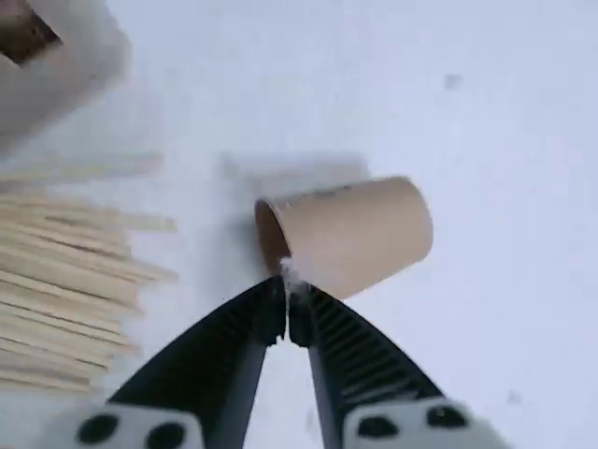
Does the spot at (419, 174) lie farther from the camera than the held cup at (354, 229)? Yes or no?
Yes

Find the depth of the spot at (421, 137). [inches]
11.1 inches

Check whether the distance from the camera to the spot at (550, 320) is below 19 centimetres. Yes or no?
No

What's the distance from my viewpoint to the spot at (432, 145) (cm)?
28.4 centimetres

